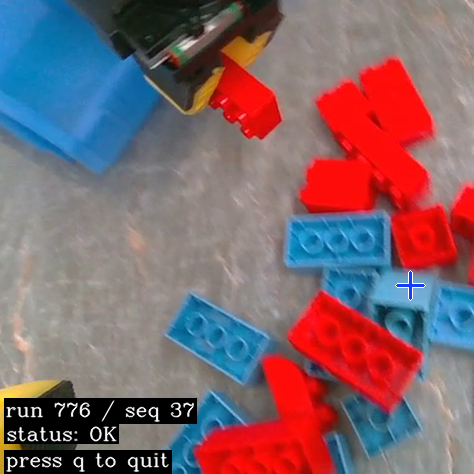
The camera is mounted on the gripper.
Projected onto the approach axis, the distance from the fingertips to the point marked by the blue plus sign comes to 6 inches.
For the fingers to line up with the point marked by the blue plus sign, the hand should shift 2 inches to the right.
